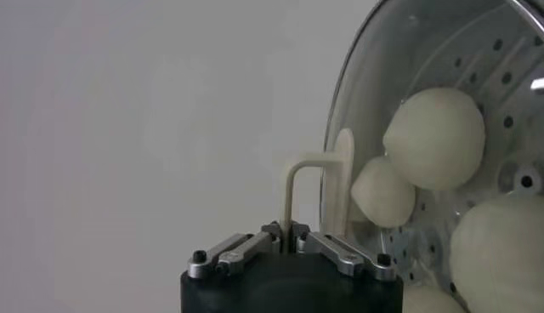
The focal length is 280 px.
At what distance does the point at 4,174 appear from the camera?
1.583 feet

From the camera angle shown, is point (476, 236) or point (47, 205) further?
point (47, 205)

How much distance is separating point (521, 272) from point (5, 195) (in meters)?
0.687

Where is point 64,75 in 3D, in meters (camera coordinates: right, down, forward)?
(-0.347, -0.137, 0.459)

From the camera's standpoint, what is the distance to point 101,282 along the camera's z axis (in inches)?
19.98

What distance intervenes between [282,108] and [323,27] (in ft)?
0.486

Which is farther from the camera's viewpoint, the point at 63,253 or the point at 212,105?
the point at 63,253

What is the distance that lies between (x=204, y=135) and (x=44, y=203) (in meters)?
0.314

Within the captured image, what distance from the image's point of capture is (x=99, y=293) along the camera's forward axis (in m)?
0.510

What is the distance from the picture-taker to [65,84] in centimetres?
46.1

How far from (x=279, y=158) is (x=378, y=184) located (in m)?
0.240

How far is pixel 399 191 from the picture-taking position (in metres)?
0.256

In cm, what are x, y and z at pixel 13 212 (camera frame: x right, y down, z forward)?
(-46.2, 9.6, 49.2)

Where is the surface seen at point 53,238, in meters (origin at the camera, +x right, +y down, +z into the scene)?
(-0.396, 0.145, 0.497)

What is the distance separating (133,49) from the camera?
1.467 ft

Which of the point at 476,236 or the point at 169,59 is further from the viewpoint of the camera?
the point at 169,59

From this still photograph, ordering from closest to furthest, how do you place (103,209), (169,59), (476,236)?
(476,236), (169,59), (103,209)

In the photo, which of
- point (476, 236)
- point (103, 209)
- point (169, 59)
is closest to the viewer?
point (476, 236)

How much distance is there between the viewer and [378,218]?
10.54 inches

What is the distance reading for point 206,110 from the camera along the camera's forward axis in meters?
0.460

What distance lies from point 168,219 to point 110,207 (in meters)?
0.105

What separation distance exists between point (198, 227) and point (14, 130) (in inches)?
13.93

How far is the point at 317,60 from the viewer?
18.32 inches
